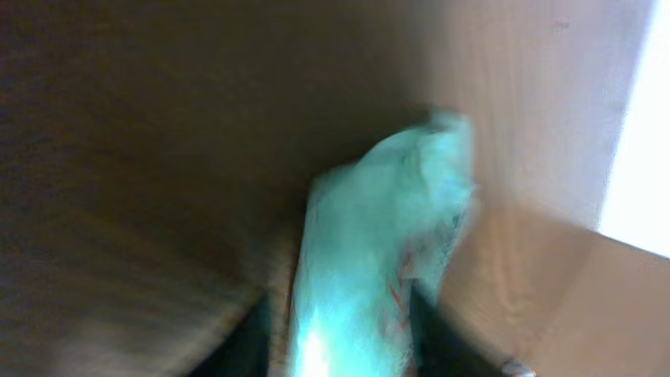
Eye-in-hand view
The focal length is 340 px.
> What does the arm have to do, in the gripper's frame, to bring its fingertips to the pale teal plastic packet located at (389, 202) in meters?
0.019 m right, 0.021 m up and 0.026 m forward.
